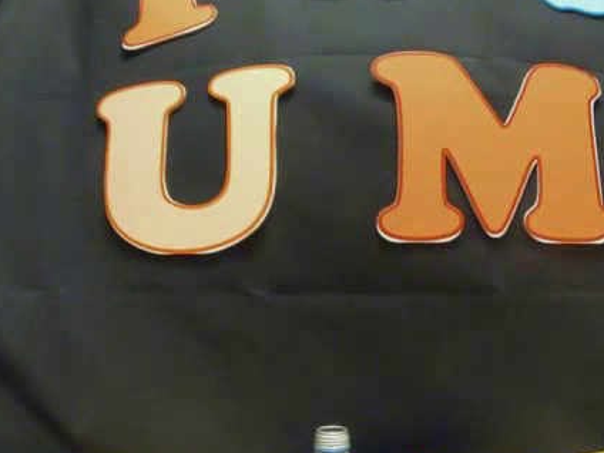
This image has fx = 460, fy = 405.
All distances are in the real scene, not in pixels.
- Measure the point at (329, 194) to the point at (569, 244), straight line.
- Measured in 3D, the distance from the point at (329, 194) to the point at (569, 244) is 38.1 cm.
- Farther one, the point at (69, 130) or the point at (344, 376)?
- Of the point at (69, 130) and the point at (344, 376), the one with the larger depth is the point at (69, 130).
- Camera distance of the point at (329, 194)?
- The point at (329, 194) lies at roughly 64.9 cm from the camera.
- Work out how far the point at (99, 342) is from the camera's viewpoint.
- The distance from the camera to the point at (99, 342) is 62.3 cm.
